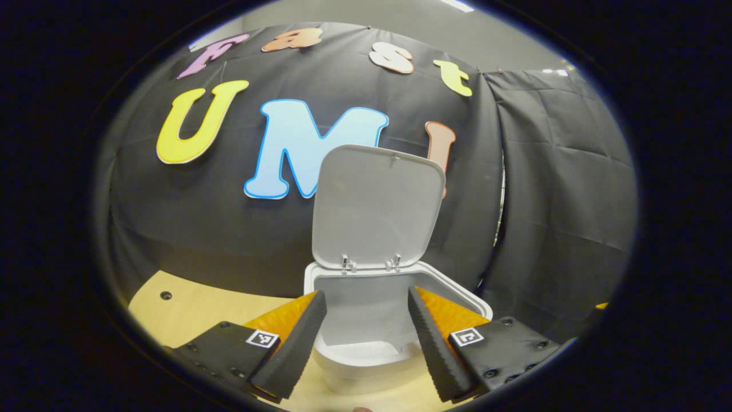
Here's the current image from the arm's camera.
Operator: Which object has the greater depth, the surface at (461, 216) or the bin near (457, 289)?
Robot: Probably the surface at (461, 216).
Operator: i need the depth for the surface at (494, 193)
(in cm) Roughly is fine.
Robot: Roughly 74 centimetres from the viewpoint.
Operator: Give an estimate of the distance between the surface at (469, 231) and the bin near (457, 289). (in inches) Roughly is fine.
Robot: About 24 inches apart.
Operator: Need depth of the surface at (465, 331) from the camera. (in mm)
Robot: Roughly 63 millimetres.
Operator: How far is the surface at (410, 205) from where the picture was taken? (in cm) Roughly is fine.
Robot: Maybe 30 centimetres.
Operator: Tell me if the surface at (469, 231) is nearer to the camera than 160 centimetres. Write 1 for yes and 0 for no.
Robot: 1
